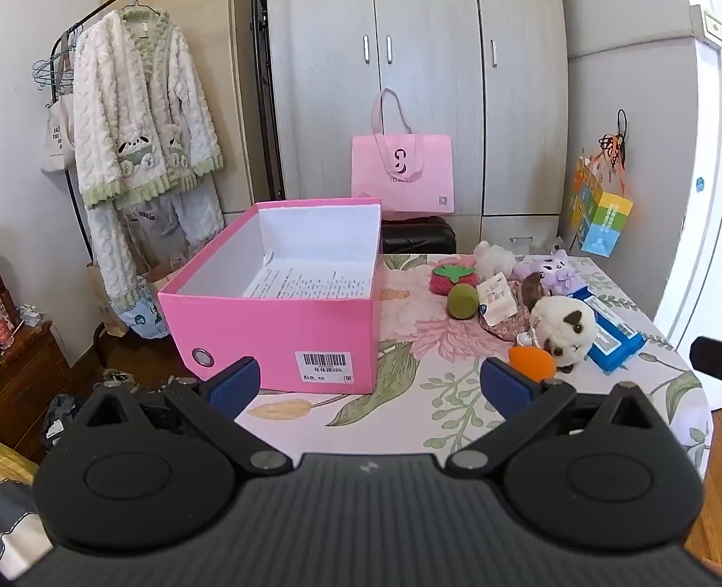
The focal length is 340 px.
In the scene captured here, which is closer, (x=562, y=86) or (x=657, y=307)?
(x=657, y=307)

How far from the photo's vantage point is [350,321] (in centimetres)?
27.4

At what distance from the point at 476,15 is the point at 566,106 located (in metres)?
0.460

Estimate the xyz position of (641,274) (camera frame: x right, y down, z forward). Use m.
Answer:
(0.747, -0.042, 0.690)

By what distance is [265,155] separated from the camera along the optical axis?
1.274 m

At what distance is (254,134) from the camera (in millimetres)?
1200

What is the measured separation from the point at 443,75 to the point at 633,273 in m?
0.840

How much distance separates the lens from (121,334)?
1.252m

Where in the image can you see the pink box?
(289,290)

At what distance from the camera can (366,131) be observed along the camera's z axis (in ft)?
3.404

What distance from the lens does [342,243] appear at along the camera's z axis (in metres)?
0.541

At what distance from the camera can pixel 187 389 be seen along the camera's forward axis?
0.093 m

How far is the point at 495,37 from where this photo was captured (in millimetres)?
842

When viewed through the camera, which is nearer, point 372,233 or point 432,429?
point 432,429

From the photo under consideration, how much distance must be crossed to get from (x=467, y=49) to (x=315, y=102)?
540 millimetres

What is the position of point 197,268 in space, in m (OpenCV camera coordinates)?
(-0.183, -0.026, 0.355)

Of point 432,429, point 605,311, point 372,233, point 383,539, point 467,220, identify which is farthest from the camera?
point 467,220

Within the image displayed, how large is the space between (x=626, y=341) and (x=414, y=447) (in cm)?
27.8
